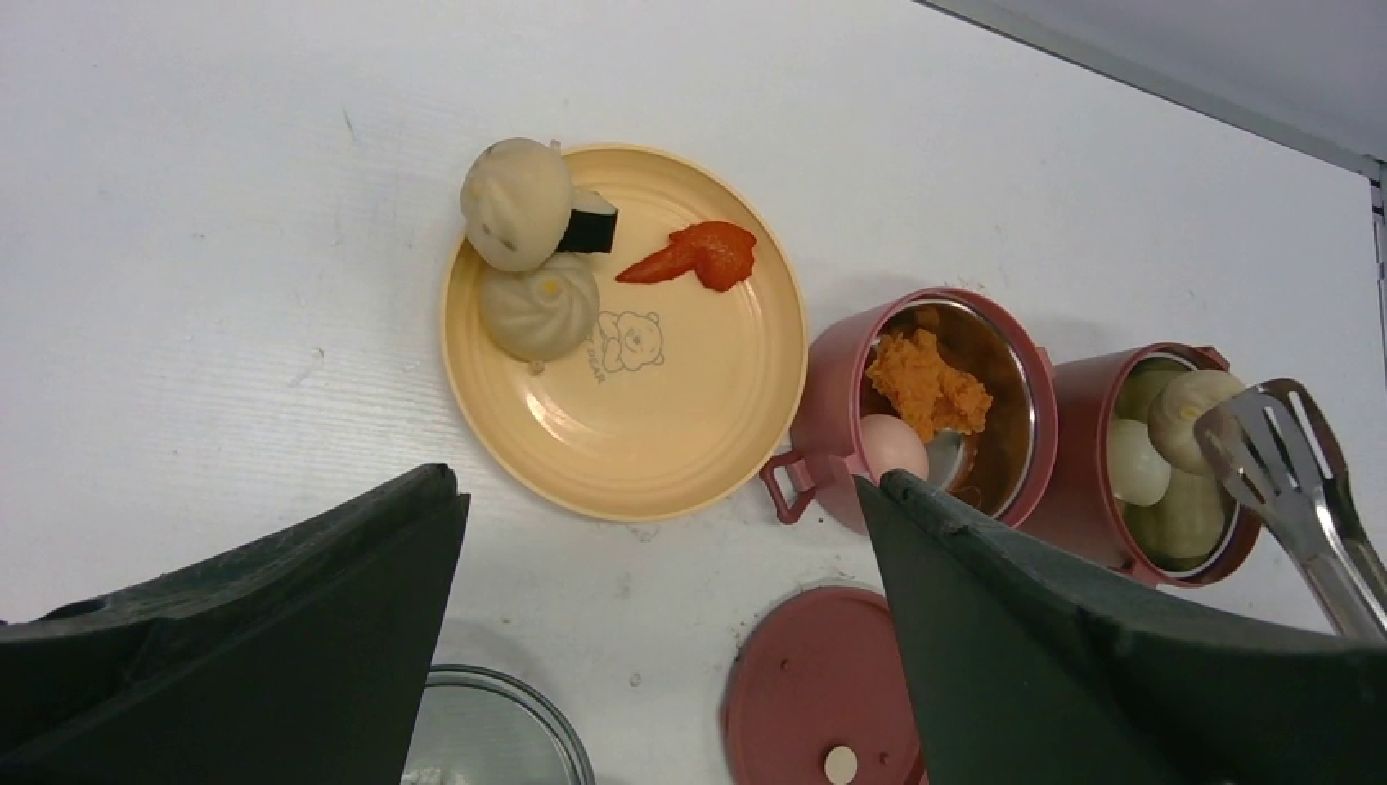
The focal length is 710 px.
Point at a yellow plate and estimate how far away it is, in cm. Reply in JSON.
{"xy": [643, 426], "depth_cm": 38.8}
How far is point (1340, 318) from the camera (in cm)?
65.6
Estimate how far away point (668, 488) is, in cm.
38.2
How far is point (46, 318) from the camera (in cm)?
29.9
